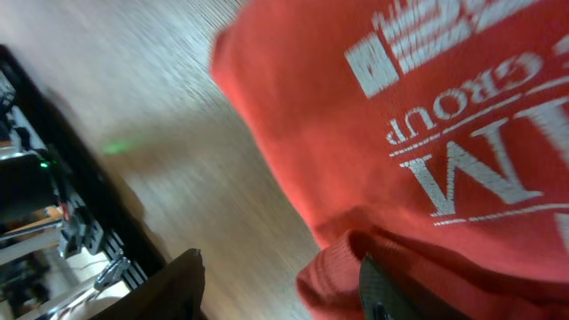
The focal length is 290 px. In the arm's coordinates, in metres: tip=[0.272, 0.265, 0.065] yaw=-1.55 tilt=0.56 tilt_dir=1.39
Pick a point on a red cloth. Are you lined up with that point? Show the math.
Red cloth: pixel (397, 97)
Where the gripper would land: (325, 218)
Error right in the image ~ 0.025 m
Error up in the image ~ 0.052 m
Image right, in the arm's axes = (cos(yaw), sin(yaw)) = (cos(-1.55), sin(-1.55)) = (0.021, -1.000)
Image up, in the arm's axes = (-sin(yaw), cos(yaw)) = (1.000, 0.021)
Move = error right * image right + error up * image up = 0.025 * (0.021, -1.000) + 0.052 * (1.000, 0.021) = (0.053, -0.024) m
Goal = tip + move = (0.272, 0.265) + (0.053, -0.024) = (0.325, 0.241) m
Distance to move = sqrt(0.053**2 + (-0.024)**2) = 0.058 m
Lined up (within 0.02 m)? 0.058 >= 0.02, so no
